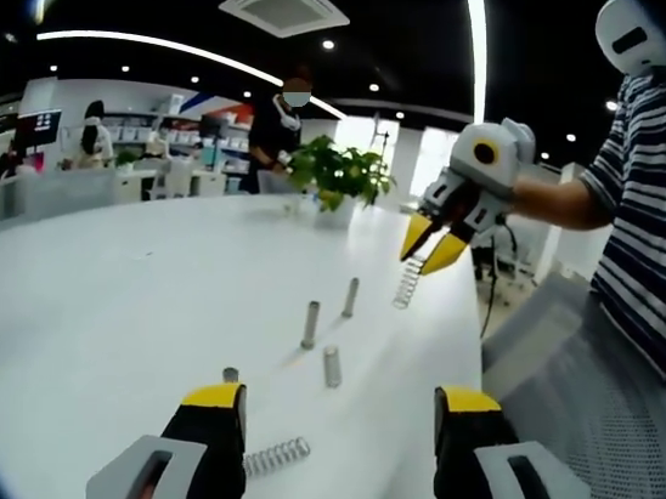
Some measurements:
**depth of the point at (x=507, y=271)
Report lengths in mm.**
Looks like 3075 mm.

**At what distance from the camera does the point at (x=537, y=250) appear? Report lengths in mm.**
Approximately 3434 mm.

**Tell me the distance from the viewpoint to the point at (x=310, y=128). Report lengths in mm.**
About 5347 mm from the camera.

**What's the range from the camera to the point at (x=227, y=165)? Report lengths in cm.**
About 429.8 cm.

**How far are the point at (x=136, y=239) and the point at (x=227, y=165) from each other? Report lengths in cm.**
About 437.0 cm apart.

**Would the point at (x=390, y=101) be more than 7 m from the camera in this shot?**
no

